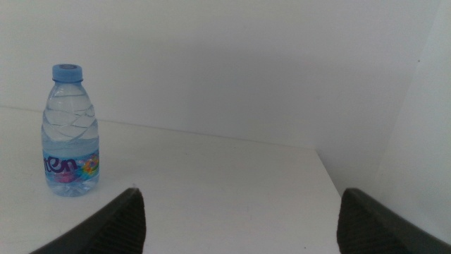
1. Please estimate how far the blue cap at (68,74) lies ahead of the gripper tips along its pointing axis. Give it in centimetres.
26 cm.
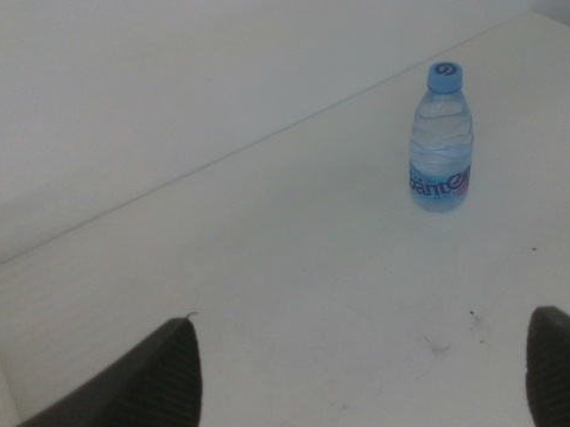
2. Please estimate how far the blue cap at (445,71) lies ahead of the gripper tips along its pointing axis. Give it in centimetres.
39 cm.
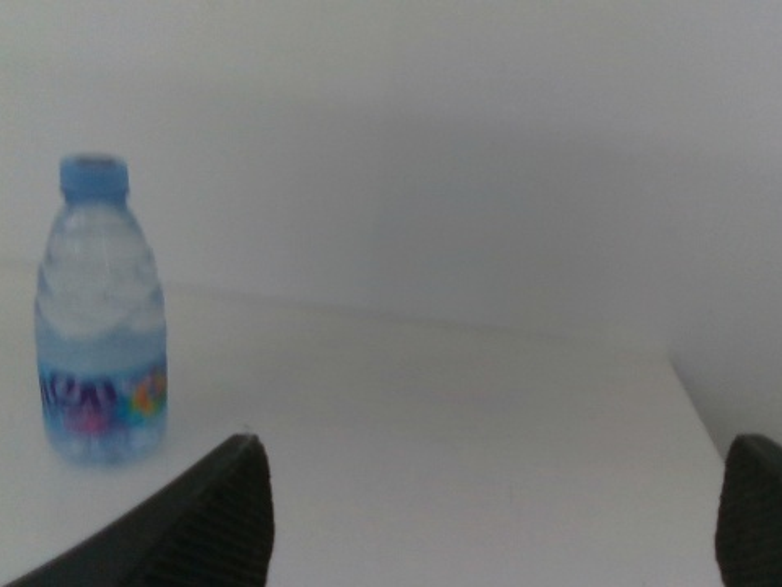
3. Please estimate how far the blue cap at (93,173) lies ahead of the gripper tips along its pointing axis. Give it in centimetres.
26 cm.
